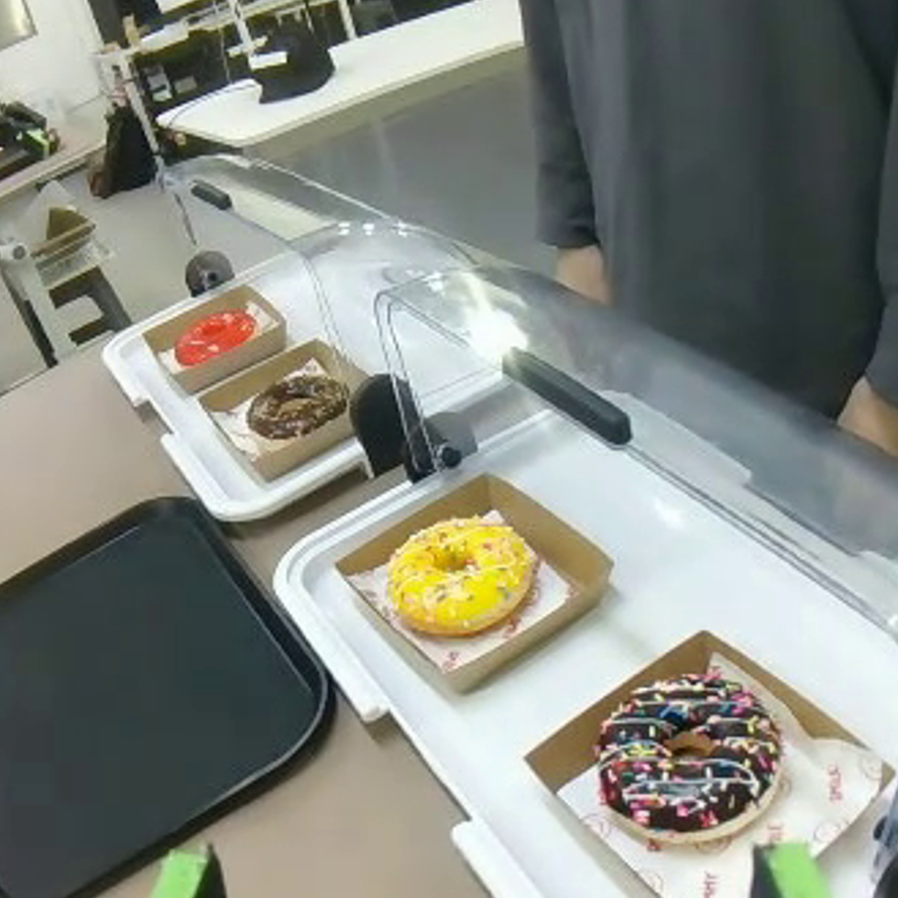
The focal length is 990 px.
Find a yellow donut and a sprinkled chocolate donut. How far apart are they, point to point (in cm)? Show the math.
Yellow donut: pixel (462, 571), depth ~ 60.1 cm
Sprinkled chocolate donut: pixel (694, 746), depth ~ 45.9 cm
Offset in the image plane ~ 13.7 cm
Depth offset = 60.1 - 45.9 = 14.2 cm
Distance = sqrt(offset in the image plane**2 + depth offset**2) = sqrt(13.7**2 + 14.2**2) = 19.7 cm
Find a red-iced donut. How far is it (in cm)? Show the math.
Pixel: (219, 331)
Edge pixels: (176, 352), (251, 319)
Apparent span = sqrt((251 - 176)**2 + (352 - 319)**2) = 82 px
Physical span ~ 8.3 cm
Depth = focal length * physical span / apparent span = 990 * 8.3 / 82 = 100.2 cm
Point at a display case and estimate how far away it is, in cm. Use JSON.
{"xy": [779, 487], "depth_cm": 36.8}
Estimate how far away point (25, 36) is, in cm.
512.9
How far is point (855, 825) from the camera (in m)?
0.434
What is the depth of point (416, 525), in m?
0.666
